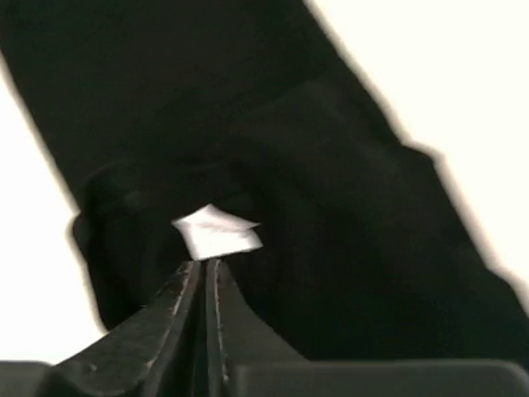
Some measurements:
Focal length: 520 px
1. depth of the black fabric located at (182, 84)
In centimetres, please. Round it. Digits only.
31
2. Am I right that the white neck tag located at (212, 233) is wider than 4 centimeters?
no
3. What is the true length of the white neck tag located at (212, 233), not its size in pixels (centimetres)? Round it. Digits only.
4
